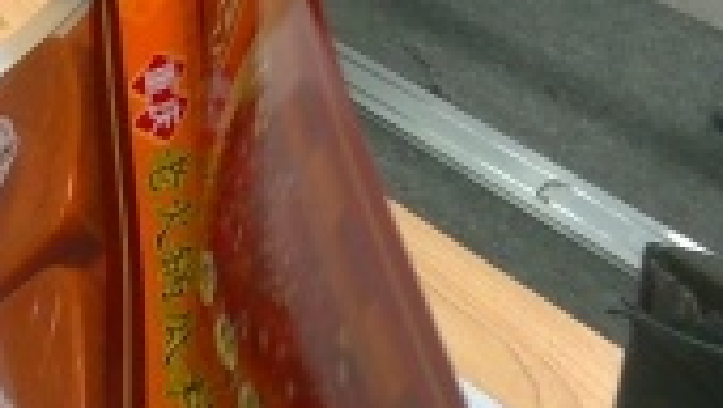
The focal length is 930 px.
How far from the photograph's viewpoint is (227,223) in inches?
5.83

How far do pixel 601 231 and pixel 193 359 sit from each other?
1155mm

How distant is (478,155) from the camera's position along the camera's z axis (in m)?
1.312

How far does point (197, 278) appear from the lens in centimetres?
16.1

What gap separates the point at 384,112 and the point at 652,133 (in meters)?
0.361

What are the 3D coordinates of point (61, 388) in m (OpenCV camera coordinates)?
(-0.054, 0.034, 0.160)

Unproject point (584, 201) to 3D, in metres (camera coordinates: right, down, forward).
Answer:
(0.277, -0.001, 1.288)

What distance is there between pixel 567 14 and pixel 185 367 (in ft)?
4.689

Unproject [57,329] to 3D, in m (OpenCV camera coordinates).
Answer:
(-0.057, 0.024, 0.168)

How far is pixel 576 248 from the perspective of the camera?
4.074ft

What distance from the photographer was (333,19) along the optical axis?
143.6 centimetres

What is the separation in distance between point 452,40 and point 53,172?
1.290 metres

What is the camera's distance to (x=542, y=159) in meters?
1.322

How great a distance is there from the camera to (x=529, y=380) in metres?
0.363

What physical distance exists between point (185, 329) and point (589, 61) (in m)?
1.361

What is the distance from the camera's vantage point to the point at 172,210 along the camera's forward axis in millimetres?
170

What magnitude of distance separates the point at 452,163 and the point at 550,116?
17.2cm

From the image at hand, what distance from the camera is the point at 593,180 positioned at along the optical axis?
51.73 inches
